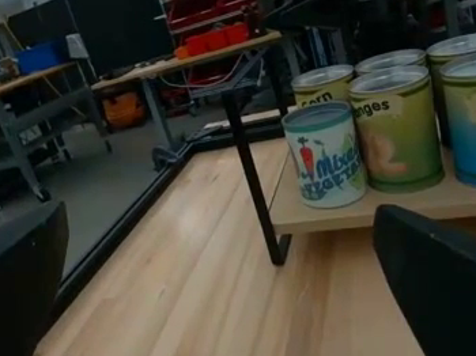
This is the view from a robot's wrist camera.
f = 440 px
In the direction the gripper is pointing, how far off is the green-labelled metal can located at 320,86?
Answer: 36.4 cm more.
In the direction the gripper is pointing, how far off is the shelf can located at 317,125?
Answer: 28.1 cm more.
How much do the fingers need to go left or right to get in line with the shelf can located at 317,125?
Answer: 10.1 cm to the right to line up with the shelf can located at 317,125.
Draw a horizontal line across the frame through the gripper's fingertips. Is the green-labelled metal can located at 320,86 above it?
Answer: Yes.
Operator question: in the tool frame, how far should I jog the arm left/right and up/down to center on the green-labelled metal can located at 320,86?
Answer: To center the green-labelled metal can located at 320,86 on the tool axis, the gripper moves 12.3 cm to the right and 3.8 cm down.
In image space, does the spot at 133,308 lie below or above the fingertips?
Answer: The spot at 133,308 appears below the fingertips in the image.
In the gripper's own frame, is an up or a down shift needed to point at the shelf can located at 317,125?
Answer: In the end effector's frame, the vertical direction toward the shelf can located at 317,125 is down.
